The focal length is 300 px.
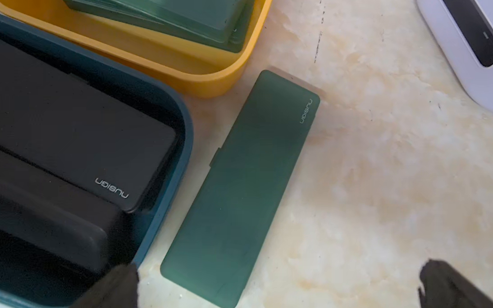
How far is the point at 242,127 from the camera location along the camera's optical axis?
29.6cm

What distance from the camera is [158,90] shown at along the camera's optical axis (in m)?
0.260

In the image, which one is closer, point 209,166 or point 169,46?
point 209,166

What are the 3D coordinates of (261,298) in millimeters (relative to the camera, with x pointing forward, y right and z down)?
(284, 15, 117)

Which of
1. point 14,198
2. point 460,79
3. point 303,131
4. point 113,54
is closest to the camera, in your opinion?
point 14,198

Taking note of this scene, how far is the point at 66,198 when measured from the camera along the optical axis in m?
0.240

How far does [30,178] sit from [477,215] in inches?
16.11

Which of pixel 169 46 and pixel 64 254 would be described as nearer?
pixel 64 254

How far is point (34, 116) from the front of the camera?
25.7cm

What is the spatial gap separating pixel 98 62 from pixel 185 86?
72mm

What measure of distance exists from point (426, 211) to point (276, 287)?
16.9 cm

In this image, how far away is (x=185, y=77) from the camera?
26.2 centimetres

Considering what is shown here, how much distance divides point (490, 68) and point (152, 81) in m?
0.342

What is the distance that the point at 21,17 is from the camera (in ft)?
0.874

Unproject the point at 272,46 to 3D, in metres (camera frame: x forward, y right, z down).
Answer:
(0.344, 0.031, -0.118)

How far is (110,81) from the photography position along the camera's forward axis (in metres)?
0.283

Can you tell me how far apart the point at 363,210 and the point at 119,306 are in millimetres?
260

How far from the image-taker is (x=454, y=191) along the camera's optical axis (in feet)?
1.024

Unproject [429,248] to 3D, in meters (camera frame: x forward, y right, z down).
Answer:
(0.297, 0.183, 0.087)

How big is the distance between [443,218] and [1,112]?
0.409 meters

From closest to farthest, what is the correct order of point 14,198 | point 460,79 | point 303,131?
point 14,198, point 303,131, point 460,79

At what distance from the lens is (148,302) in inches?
11.05

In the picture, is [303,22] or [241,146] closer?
[241,146]
